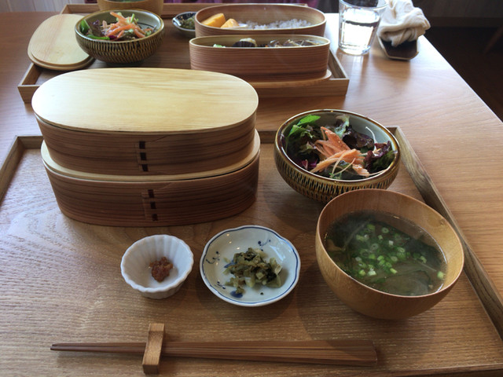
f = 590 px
**Looking at the salad bowl located at (331, 181), how wide is it?**
114 mm

**is the miso soup bowl located at (372, 295) over 200 mm wide
True or false?**
False

**Is the ceramic bowl with salad located at (335, 153)'s width under 300 mm? True or false?**
True

**Please determine how far apart the salad bowl located at (331, 181) and the wooden box lid located at (145, 119) are.**
169 mm

**In the real world, how wide is the wooden chopsticks?**
13 mm

**How long is the wooden chopsticks, as best you can tell?**
247 mm

**What's the physical length of the steamed food in wooden container located at (262, 56)?**
159 mm

